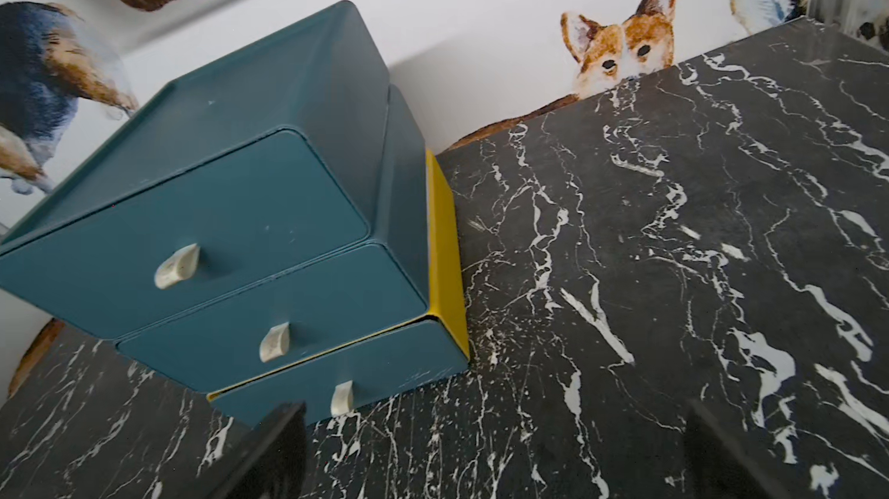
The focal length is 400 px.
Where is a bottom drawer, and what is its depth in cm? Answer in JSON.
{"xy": [413, 354], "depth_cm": 29.3}
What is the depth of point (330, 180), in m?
0.200
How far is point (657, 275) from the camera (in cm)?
31.8
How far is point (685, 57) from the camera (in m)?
0.537
